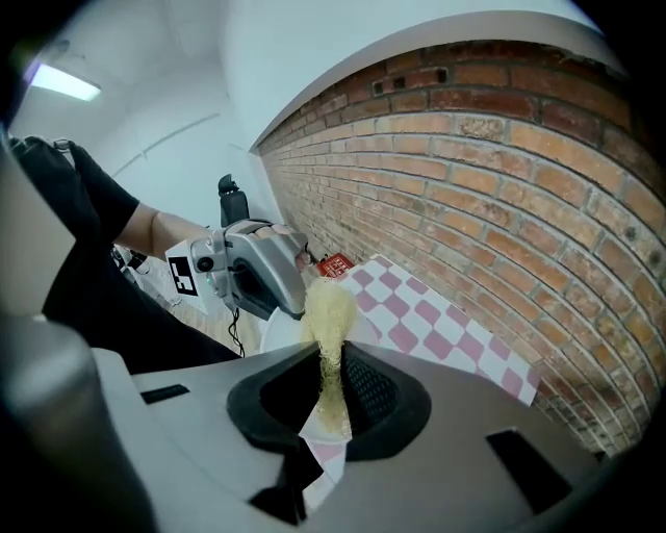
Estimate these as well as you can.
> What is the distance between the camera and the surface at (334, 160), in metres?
0.663 metres
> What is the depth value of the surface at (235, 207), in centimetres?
139.6 centimetres
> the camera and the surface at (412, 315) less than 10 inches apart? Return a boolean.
false
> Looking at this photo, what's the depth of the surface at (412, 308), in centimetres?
48.2 centimetres
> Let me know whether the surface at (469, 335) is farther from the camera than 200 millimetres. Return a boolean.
true
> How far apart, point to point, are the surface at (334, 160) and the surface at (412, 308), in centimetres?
70.8 centimetres
